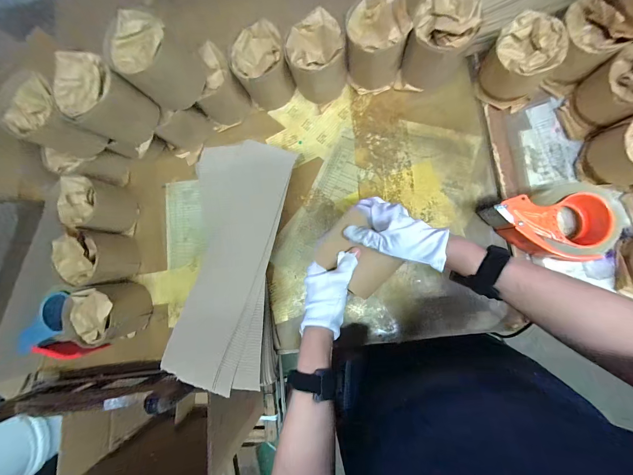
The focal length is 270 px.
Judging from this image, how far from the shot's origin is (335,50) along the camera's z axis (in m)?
0.408

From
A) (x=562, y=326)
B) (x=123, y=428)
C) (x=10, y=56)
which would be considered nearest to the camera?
(x=562, y=326)

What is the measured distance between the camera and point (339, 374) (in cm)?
37.3

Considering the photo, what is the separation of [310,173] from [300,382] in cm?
35.1

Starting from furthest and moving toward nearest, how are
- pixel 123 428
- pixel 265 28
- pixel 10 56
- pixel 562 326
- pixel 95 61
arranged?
pixel 123 428, pixel 10 56, pixel 265 28, pixel 95 61, pixel 562 326

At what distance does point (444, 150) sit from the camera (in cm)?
47.5

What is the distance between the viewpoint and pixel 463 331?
461 mm

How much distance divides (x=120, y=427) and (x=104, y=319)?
49.2 cm

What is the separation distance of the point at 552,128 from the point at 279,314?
58.1 cm

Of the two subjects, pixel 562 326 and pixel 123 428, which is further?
pixel 123 428

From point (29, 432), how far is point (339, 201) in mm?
1540

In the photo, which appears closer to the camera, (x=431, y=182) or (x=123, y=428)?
(x=431, y=182)

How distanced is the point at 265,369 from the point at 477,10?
25.28 inches

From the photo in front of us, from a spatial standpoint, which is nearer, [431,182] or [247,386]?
[247,386]

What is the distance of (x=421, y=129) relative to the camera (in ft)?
1.566

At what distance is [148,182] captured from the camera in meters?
0.583

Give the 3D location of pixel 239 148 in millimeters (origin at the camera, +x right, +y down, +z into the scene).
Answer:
(-126, -146, 436)

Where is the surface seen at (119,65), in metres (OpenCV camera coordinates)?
(-0.284, -0.248, 0.385)

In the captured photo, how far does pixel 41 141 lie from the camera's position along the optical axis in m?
0.419

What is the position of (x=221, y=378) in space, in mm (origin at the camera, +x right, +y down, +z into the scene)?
(-150, 224, 422)

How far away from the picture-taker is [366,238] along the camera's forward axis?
0.366 metres

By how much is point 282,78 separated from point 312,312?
0.396 meters

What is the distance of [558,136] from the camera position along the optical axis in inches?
17.80
